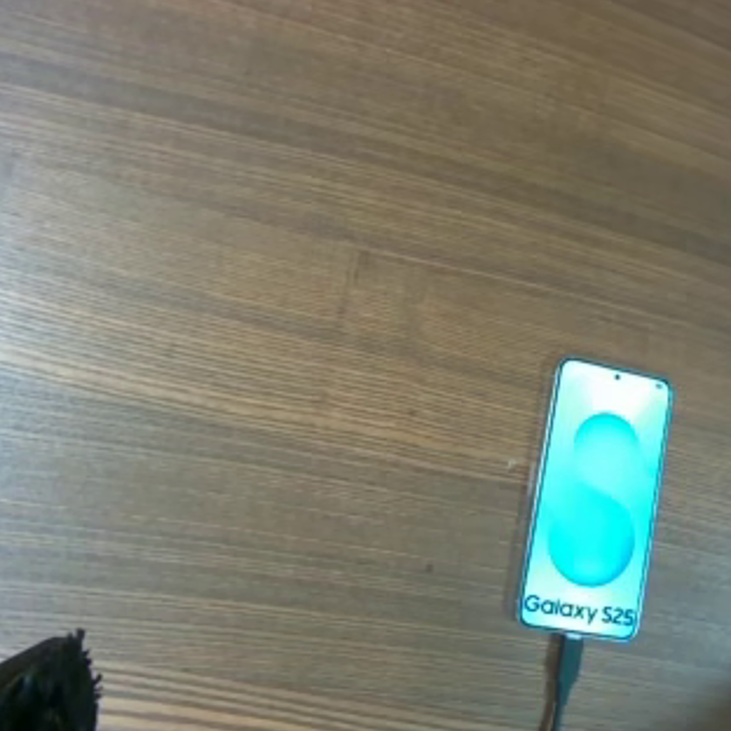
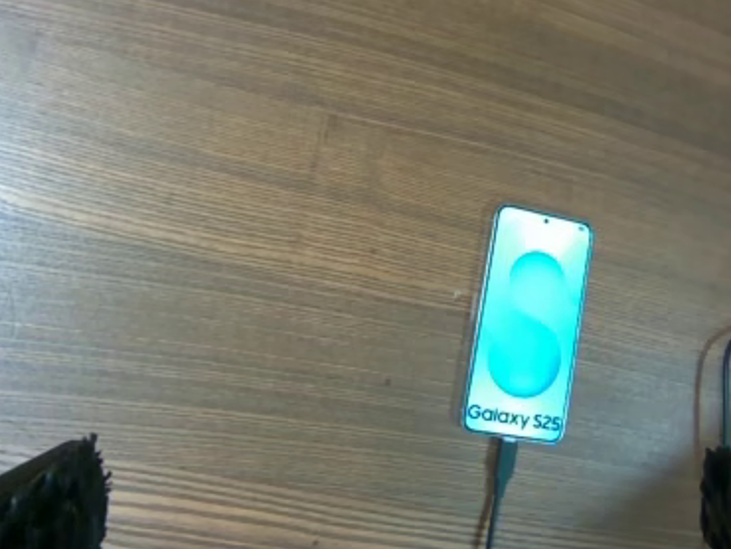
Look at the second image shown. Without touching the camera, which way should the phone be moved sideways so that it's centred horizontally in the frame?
left
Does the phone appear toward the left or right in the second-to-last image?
right
